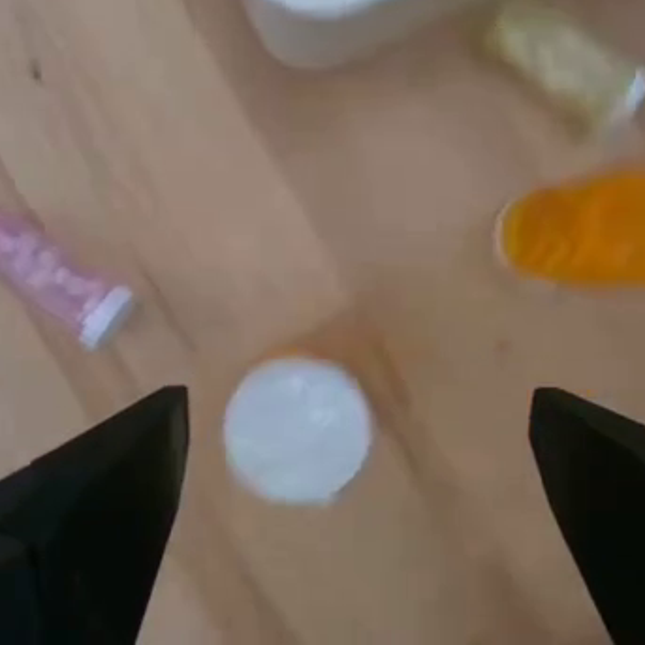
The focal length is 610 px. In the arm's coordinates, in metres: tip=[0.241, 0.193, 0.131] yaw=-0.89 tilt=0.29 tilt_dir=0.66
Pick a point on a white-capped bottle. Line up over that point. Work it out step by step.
White-capped bottle: at (299, 429)
Going straight down, the gripper lands at: (337, 329)
Gap right in the image ≈ -0.015 m
Gap up in the image ≈ -0.024 m
Image right, in the arm's axes = (cos(yaw), sin(yaw)) = (cos(-0.89), sin(-0.89)) = (0.629, -0.777)
Image up, in the arm's axes = (-sin(yaw), cos(yaw)) = (0.777, 0.629)
Move = gap right × image right + gap up × image up = -0.015 × (0.629, -0.777) + (-0.024) × (0.777, 0.629) = (-0.028, -0.003) m
Target = tip + move = (0.241, 0.193) + (-0.028, -0.003) = (0.213, 0.190) m
Distance to move = √((-0.028)² + (-0.003)²) = 0.028 m
Lined up before the move (within 0.02 m)? 0.028 ≥ 0.02, so no
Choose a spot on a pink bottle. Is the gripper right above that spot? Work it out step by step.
Pink bottle: at (47, 279)
Going straight down, the gripper lands at: (337, 329)
Gap right in the image ≈ -0.110 m
Gap up in the image ≈ 0.020 m
Image right, in the arm's axes = (cos(yaw), sin(yaw)) = (cos(-0.89), sin(-0.89)) = (0.629, -0.777)
Image up, in the arm's axes = (-sin(yaw), cos(yaw)) = (0.777, 0.629)
Move = gap right × image right + gap up × image up = -0.110 × (0.629, -0.777) + 0.020 × (0.777, 0.629) = (-0.054, 0.098) m
Target = tip + move = (0.241, 0.193) + (-0.054, 0.098) = (0.187, 0.291) m
Distance to move = √((-0.054)² + 0.098²) = 0.112 m
Lined up (within 0.02 m)? 0.112 ≥ 0.02, so no
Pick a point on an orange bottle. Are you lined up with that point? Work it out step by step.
Orange bottle: at (597, 228)
Going straight down, the gripper lands at: (337, 329)
Gap right in the image ≈ 0.083 m
Gap up in the image ≈ 0.039 m
Image right, in the arm's axes = (cos(yaw), sin(yaw)) = (cos(-0.89), sin(-0.89)) = (0.629, -0.777)
Image up, in the arm's axes = (-sin(yaw), cos(yaw)) = (0.777, 0.629)
Move = gap right × image right + gap up × image up = 0.083 × (0.629, -0.777) + 0.039 × (0.777, 0.629) = (0.083, -0.040) m
Target = tip + move = (0.241, 0.193) + (0.083, -0.040) = (0.324, 0.153) m
Distance to move = √(0.083² + (-0.040)²) = 0.092 m
Lined up (within 0.02 m)? 0.092 ≥ 0.02, so no
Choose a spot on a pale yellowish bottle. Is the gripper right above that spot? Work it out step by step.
Pale yellowish bottle: at (565, 62)
Going straight down, the gripper lands at: (337, 329)
Gap right in the image ≈ 0.089 m
Gap up in the image ≈ 0.107 m
Image right, in the arm's axes = (cos(yaw), sin(yaw)) = (cos(-0.89), sin(-0.89)) = (0.629, -0.777)
Image up, in the arm's axes = (-sin(yaw), cos(yaw)) = (0.777, 0.629)
Move = gap right × image right + gap up × image up = 0.089 × (0.629, -0.777) + 0.107 × (0.777, 0.629) = (0.139, -0.002) m
Target = tip + move = (0.241, 0.193) + (0.139, -0.002) = (0.380, 0.191) m
Distance to move = √(0.139² + (-0.002)²) = 0.139 m
Lined up (within 0.02 m)? 0.139 ≥ 0.02, so no
